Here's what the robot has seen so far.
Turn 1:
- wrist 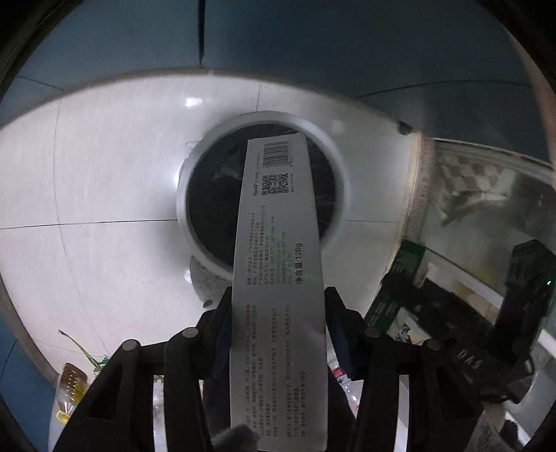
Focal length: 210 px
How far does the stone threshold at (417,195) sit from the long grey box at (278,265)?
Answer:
81.1 cm
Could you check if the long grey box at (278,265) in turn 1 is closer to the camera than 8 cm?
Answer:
no
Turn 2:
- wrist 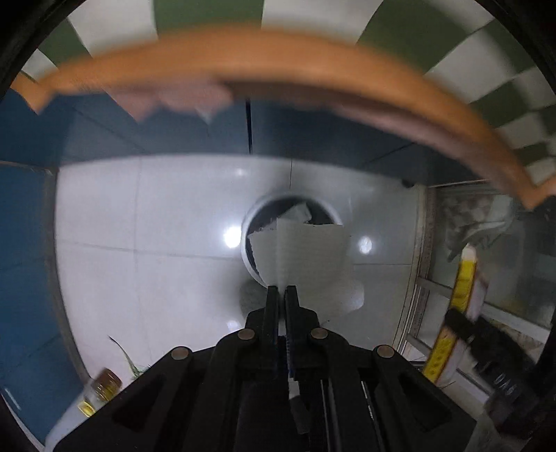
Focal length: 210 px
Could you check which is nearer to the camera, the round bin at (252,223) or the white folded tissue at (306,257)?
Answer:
the white folded tissue
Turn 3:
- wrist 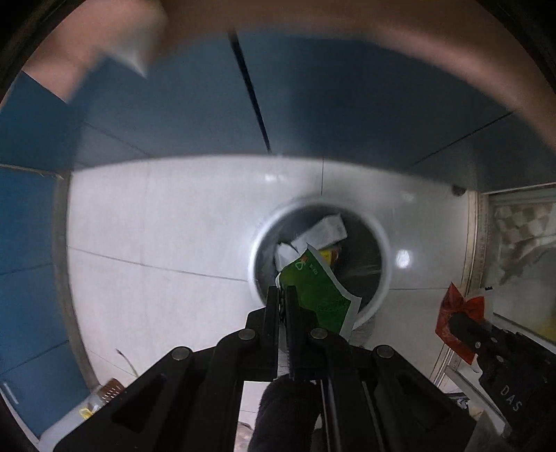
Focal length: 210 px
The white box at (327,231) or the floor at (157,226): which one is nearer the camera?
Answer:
the white box
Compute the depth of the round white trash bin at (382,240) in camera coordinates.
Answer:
32.0 cm
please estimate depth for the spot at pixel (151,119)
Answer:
28.0 cm
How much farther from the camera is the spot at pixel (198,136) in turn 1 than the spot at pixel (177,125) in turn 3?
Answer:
12.4 cm
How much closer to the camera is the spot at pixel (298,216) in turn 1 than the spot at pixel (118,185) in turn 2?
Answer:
51.6 cm
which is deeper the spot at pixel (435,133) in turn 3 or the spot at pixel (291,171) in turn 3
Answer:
the spot at pixel (291,171) in turn 3
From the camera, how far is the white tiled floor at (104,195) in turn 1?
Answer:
40.8 cm
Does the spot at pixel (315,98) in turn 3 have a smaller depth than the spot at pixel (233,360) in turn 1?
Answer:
no
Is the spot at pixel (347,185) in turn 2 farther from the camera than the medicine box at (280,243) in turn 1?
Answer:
yes
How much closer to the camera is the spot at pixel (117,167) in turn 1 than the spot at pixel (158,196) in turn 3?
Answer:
21.4 cm
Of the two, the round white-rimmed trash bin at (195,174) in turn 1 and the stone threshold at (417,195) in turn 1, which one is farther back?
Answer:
the stone threshold
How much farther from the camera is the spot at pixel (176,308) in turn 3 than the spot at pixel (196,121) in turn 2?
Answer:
27.7 cm
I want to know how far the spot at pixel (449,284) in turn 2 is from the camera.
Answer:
66.0 cm
